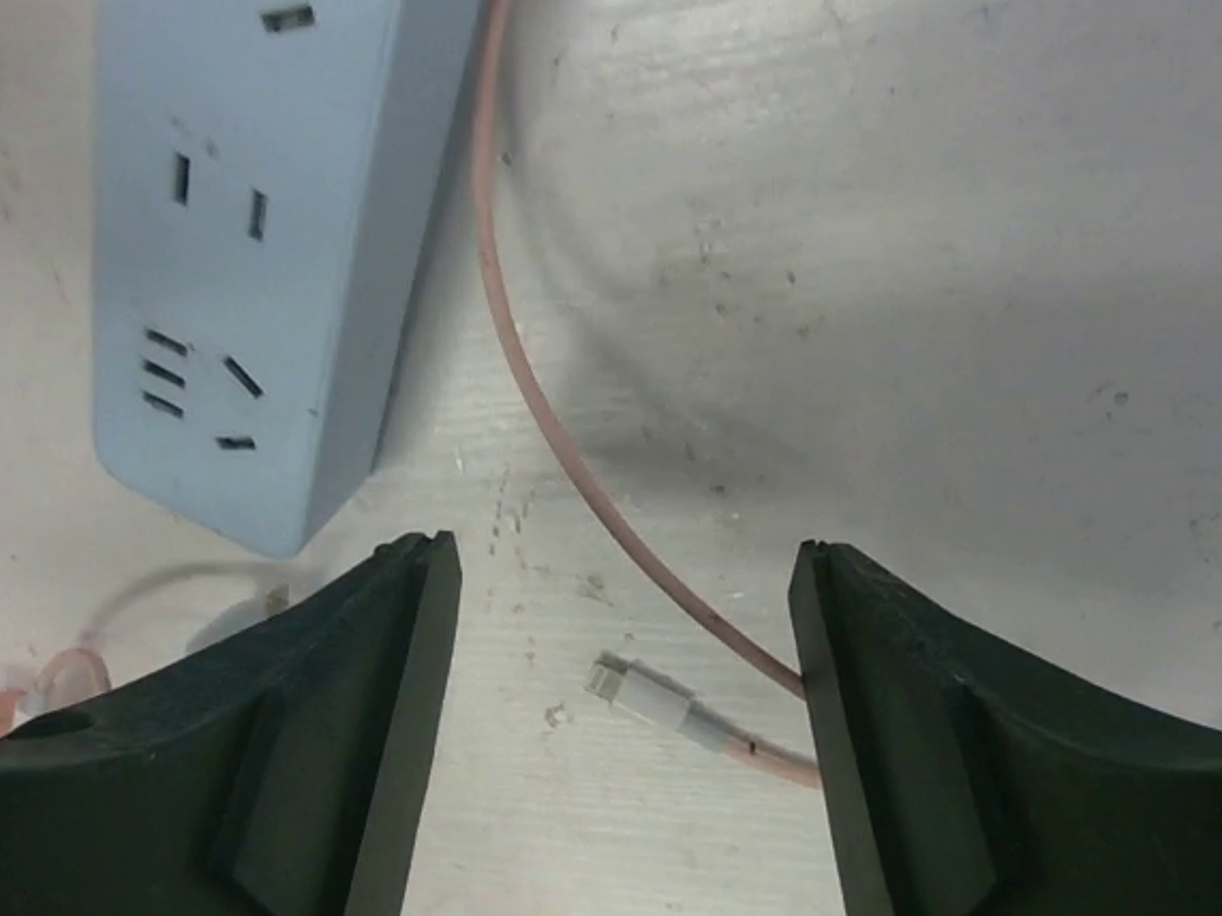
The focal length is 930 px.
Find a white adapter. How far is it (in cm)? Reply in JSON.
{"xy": [285, 46], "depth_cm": 11.9}
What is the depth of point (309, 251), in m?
0.135
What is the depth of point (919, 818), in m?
0.092
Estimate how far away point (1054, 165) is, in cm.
13.5
